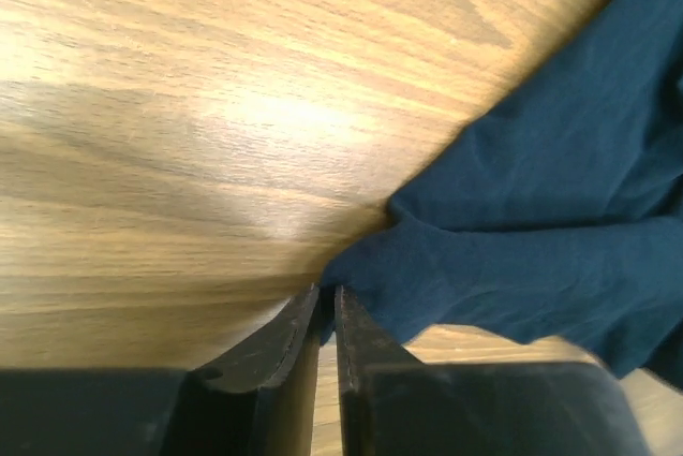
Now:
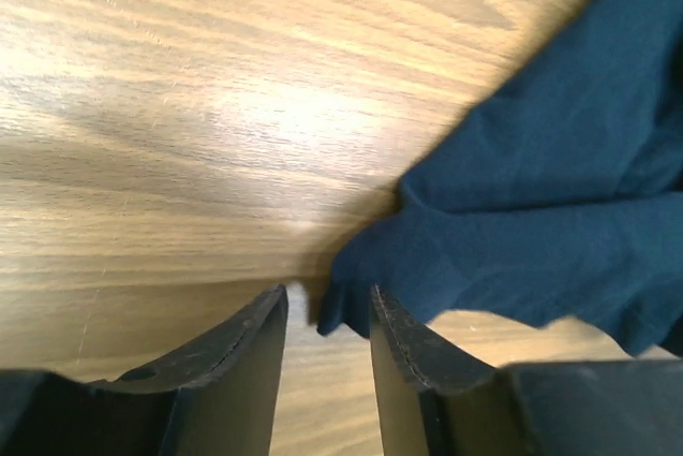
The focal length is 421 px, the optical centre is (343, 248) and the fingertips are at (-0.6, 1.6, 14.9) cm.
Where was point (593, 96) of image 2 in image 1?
[586, 118]
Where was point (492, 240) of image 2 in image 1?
[487, 258]
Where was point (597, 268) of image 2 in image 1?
[586, 290]
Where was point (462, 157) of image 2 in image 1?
[455, 177]
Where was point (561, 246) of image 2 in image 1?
[551, 270]
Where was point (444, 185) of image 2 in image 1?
[436, 203]
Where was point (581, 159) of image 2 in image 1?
[572, 181]
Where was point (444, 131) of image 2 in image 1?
[437, 149]
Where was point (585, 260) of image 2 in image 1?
[575, 284]
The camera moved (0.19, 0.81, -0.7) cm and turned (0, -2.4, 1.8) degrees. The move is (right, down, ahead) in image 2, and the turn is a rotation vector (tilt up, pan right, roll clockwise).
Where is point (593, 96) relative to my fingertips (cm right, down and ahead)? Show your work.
In image 1: (586, 118)
Lens distortion: small
With the camera's turn undone = (586, 118) rotated by (0, 2.4, -1.8) degrees = (606, 107)
Disparity in x = 606 - 593 = 13 px
Pixels from centre = 606 - 343 = 263 px
Depth = (focal length · move right - pixels from centre · move ahead) / disparity = (421 · 0.19 - 263 · (-0.7)) / 13 = (79.99 - (-184.1)) / 13 = 264.09 / 13 = 20.3 cm
Right of the camera ≈ 12.2 cm
Down from the camera ≈ -7.5 cm
Offset = (right, down, depth) - fingertips = (12.2, -7.5, 20.3) - (-0.6, 1.6, 14.9) = (12.8, -9.1, 5.4) cm
Between the fingers? no
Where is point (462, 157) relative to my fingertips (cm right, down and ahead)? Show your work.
In image 1: (455, 177)
Lens distortion: small, but the point shifts too little to triangulate reliably
Estimated depth ≈ 18.4 cm
Right of the camera = (x - centre x) · depth / focal length = (462 - 343) · 18.4 / 421 = 5.2 cm
Down from the camera = (y - centre y) · depth / focal length = (157 - 248) · 18.4 / 421 = -4.0 cm
Offset = (right, down, depth) - fingertips = (5.2, -4.0, 18.4) - (-0.6, 1.6, 14.9) = (5.8, -5.6, 3.5) cm
Between the fingers? no
